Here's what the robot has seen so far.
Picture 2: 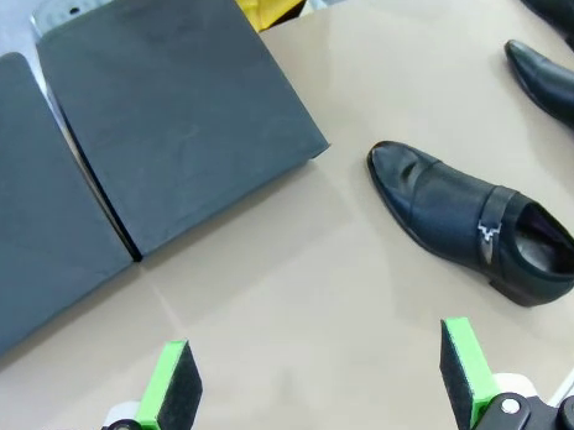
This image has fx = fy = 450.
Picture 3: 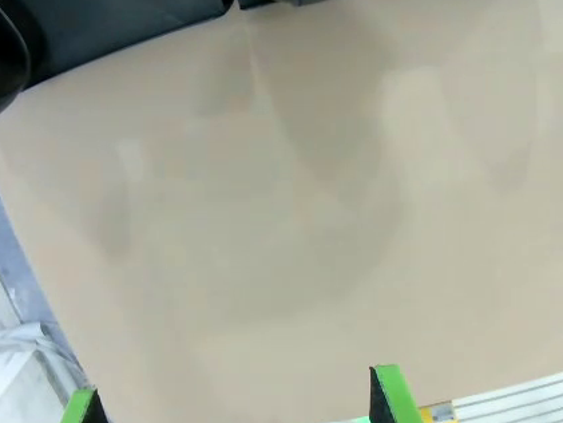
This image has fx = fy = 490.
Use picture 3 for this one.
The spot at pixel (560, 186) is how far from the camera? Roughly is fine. Approximately 14 in.
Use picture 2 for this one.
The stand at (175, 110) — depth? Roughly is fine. Approximately 16 in.
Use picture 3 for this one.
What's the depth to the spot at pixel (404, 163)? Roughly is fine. Approximately 14 in.
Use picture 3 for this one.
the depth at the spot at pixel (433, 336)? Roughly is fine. Approximately 17 in.
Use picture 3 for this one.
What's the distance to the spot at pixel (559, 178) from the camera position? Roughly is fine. Approximately 14 in.
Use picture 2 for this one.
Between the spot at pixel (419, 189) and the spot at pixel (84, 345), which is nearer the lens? The spot at pixel (84, 345).
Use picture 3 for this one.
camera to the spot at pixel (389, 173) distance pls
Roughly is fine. Approximately 15 in.
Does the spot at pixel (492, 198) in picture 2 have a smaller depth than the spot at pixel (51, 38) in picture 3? No.
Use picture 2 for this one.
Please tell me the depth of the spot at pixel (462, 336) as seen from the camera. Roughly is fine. Approximately 5 in.
